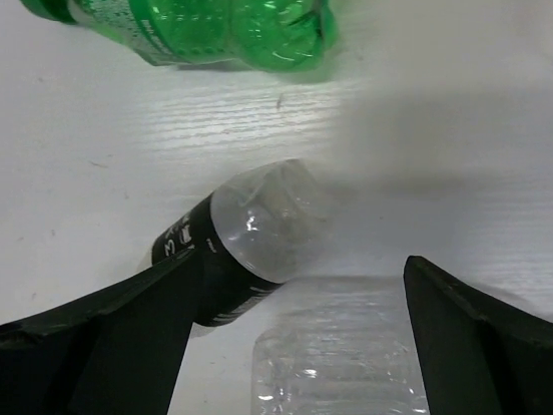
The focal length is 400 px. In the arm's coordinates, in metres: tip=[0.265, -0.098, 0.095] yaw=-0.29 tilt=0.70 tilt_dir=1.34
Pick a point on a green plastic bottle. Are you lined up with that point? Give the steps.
Green plastic bottle: pixel (269, 20)
Spot straight below the gripper: (315, 220)
Offset right in the picture ≈ -0.015 m
Offset up in the picture ≈ 0.093 m
Picture right, in the arm's axes = (cos(yaw), sin(yaw)) = (cos(-0.29), sin(-0.29)) = (0.958, -0.286)
Picture up, in the arm's axes = (-sin(yaw), cos(yaw)) = (0.286, 0.958)
Move = offset right * picture right + offset up * picture up = -0.015 * (0.958, -0.286) + 0.093 * (0.286, 0.958) = (0.012, 0.093) m
Target = tip + move = (0.265, -0.098) + (0.012, 0.093) = (0.277, -0.005) m
Length of the move = sqrt(0.012^2 + 0.093^2) = 0.094 m
Lined up (within 0.02 m)? 0.094 >= 0.02, so no
